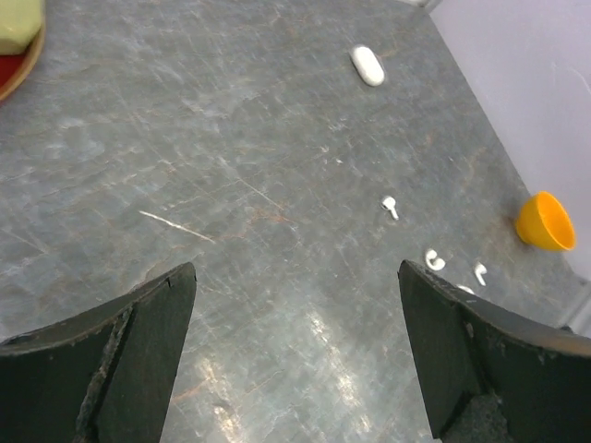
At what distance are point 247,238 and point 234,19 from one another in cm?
30.2

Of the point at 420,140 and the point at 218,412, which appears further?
the point at 420,140

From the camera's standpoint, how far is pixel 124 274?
0.284 m

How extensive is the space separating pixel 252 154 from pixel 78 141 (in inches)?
6.48

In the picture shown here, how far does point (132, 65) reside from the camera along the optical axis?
359 millimetres

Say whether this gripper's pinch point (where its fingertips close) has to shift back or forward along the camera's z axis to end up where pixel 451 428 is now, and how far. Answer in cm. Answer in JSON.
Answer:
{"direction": "back", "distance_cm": 5.2}

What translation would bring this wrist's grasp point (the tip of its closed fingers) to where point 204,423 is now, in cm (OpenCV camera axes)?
(-7.2, 13.5, 12.6)

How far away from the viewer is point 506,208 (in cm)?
67.3

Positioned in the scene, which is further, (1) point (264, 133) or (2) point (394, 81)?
(2) point (394, 81)

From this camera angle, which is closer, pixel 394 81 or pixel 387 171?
pixel 387 171

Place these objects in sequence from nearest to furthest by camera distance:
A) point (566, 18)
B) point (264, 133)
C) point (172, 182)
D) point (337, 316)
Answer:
point (172, 182), point (337, 316), point (264, 133), point (566, 18)

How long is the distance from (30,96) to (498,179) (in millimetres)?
730

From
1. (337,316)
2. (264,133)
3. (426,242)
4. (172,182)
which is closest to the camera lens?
(172,182)

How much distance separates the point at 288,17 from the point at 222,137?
0.268 meters

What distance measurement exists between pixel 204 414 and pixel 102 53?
0.340m

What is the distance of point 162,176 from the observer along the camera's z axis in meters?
0.332

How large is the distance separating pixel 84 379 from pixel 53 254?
23.6 cm

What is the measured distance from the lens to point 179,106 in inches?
14.59

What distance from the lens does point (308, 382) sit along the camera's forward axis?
0.332 m

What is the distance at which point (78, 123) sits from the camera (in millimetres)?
310

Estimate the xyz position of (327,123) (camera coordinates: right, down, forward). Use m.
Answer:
(0.036, -0.134, 0.486)

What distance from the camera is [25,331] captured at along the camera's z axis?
0.785ft

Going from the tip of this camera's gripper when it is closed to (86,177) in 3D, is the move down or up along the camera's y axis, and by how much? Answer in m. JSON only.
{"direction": "up", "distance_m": 0.056}

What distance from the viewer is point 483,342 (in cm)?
8.1

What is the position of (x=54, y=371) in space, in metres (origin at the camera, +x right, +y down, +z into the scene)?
(-0.044, 0.027, 0.064)

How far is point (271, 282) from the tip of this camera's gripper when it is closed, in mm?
207

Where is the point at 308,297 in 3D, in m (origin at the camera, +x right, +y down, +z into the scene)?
(0.008, 0.076, 0.368)
